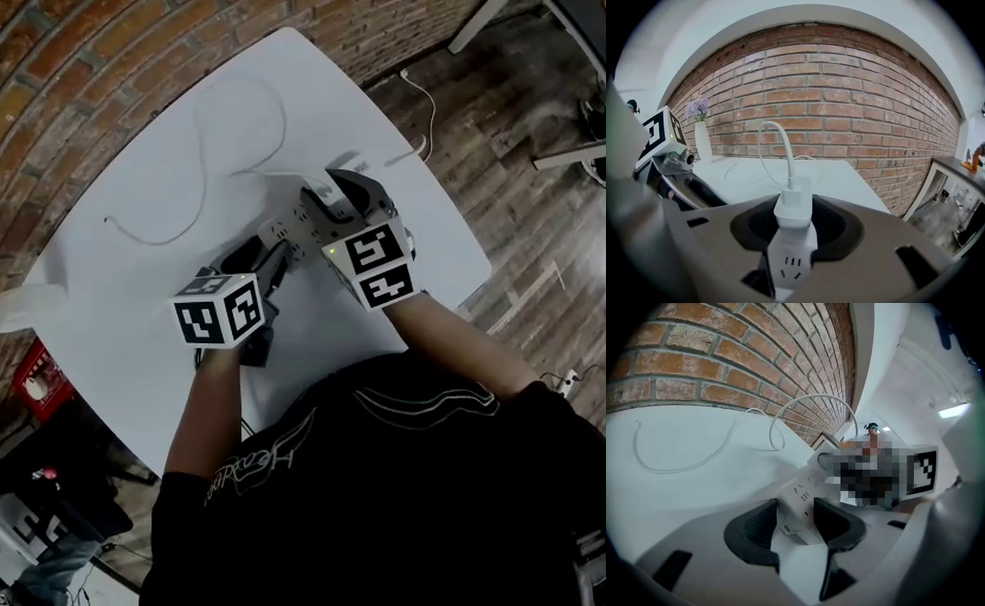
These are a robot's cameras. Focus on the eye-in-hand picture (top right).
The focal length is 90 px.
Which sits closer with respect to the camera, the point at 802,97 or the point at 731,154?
the point at 802,97

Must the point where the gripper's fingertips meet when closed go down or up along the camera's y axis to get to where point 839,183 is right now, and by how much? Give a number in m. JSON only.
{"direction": "down", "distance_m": 0.037}

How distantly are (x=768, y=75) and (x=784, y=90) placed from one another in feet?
0.38

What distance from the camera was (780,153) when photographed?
0.41 metres

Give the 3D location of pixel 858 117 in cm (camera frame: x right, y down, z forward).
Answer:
(27.1, -14.7, 32.7)

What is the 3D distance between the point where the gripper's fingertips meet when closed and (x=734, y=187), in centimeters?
20.8

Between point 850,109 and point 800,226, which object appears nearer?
point 800,226

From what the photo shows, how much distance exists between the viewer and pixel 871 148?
0.36m

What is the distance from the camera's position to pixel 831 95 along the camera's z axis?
317 millimetres

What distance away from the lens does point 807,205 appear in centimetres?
8.2

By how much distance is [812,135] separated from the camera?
374mm

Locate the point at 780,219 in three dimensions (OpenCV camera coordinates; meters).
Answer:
(-0.015, 0.063, 0.071)

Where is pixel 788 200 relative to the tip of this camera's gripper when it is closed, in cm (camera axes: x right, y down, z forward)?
(-0.1, -0.5, -2.7)

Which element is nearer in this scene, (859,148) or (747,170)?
(747,170)

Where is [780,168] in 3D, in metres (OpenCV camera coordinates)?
(-0.057, 0.065, 0.325)

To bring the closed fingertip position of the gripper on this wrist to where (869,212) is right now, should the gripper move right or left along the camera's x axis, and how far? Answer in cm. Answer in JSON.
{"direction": "right", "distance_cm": 6.2}

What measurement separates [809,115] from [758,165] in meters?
0.30

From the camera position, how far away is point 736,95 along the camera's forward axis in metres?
0.36

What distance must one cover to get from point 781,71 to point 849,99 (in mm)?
312

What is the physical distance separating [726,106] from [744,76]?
0.18 m

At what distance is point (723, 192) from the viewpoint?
193mm

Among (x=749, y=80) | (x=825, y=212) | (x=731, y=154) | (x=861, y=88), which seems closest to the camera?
(x=825, y=212)

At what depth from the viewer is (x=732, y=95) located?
35.9cm

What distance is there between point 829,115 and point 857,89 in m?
0.18

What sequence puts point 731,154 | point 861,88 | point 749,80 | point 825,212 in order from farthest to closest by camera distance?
point 731,154, point 749,80, point 861,88, point 825,212

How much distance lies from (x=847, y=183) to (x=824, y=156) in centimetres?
18.4

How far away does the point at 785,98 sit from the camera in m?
0.34
